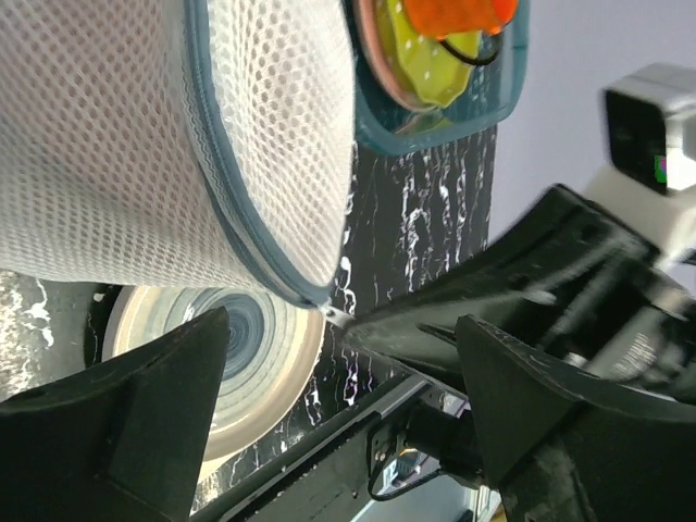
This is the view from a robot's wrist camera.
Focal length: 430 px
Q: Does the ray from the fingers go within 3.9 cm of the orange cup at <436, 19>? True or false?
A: False.
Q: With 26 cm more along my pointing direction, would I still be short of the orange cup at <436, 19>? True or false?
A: True.
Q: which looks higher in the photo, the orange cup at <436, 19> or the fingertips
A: The orange cup at <436, 19>.
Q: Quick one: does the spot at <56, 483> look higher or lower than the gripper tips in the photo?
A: Lower.
